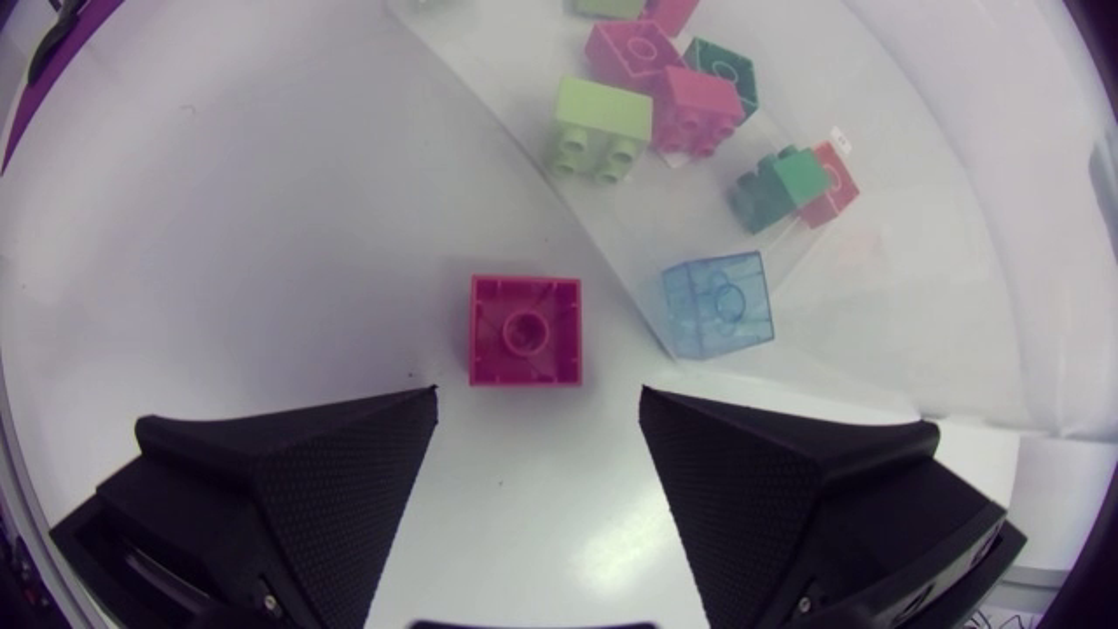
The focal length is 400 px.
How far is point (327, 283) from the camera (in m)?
0.126
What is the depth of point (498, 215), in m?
0.140
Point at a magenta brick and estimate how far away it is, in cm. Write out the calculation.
Location: (526, 308)
Edges: (470, 331), (579, 331)
Size in pixels = 579 − 470 = 109 px
True size ≈ 3.1 cm
Depth = focal length × true size ÷ size in pixels = 400 × 3.1 ÷ 109 = 11.4 cm
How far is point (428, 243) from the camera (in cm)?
13.4
